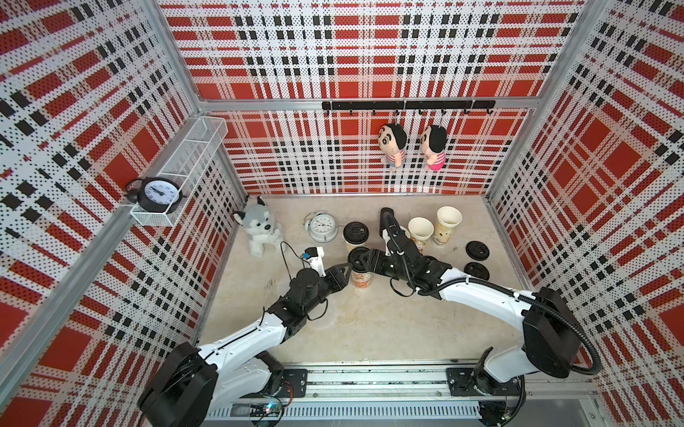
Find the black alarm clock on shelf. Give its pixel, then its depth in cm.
(162, 195), 65.2 cm
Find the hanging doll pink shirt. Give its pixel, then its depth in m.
(433, 143), 0.959 m
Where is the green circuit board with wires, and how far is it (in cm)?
(270, 411), 70.3 cm
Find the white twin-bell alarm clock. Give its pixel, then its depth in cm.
(321, 227), 106.7 cm
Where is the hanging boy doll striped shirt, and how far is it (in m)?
(393, 138), 0.926 m
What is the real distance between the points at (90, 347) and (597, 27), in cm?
148.4
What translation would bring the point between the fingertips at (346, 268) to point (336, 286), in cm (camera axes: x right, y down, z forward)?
-2.2, 3.0, -10.3
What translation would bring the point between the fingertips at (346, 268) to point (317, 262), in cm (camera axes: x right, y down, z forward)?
-7.7, -3.5, -8.9
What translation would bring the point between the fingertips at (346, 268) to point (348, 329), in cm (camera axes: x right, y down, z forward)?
0.5, 20.4, 2.9
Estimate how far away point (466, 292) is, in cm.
53.0
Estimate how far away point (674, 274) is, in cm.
55.3
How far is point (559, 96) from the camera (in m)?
0.868
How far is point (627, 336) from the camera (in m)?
0.648
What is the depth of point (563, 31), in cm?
77.1
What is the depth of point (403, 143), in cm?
97.2
